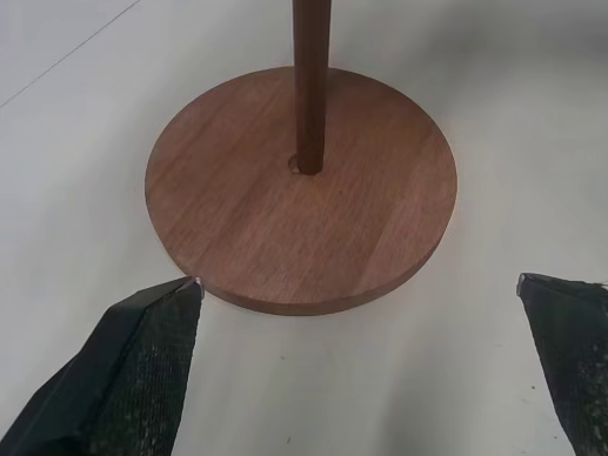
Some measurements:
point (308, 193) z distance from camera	20 cm
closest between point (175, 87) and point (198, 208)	Point (198, 208)
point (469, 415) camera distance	16 cm
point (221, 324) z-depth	18 cm
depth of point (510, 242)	21 cm
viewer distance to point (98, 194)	23 cm
